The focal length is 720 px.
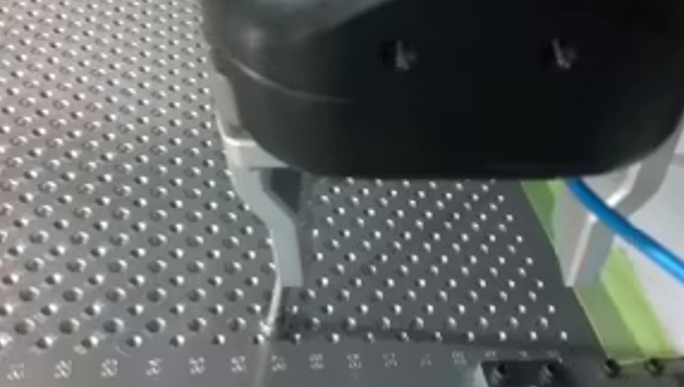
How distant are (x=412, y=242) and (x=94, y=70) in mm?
255

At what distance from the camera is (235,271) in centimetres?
41.1

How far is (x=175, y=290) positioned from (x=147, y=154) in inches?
4.49

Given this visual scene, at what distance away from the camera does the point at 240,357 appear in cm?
36.6

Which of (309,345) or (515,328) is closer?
(309,345)

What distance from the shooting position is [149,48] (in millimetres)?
559

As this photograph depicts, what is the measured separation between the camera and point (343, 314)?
0.400m

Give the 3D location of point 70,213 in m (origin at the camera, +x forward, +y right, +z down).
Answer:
(0.417, -0.152, 0.012)

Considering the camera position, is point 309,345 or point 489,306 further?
point 489,306

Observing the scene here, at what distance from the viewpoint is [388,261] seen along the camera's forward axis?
0.438m

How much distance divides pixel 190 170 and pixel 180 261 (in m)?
0.079

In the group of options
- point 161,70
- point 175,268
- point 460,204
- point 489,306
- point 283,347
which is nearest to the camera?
point 283,347

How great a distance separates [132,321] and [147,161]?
0.128 m

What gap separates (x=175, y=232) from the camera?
421mm

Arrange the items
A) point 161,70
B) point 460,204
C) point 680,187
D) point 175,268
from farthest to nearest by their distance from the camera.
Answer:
1. point 680,187
2. point 161,70
3. point 460,204
4. point 175,268

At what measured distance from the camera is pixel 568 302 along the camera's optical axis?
0.444 metres

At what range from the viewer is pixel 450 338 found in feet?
1.320

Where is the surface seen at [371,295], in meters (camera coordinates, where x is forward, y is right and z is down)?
(0.417, 0.017, 0.059)

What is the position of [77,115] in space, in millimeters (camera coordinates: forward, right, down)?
(485, -170, -50)

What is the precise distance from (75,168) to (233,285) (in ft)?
0.416

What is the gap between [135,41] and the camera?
1.840 ft

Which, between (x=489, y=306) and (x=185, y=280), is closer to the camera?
(x=185, y=280)

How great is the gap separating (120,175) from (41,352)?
5.26 inches
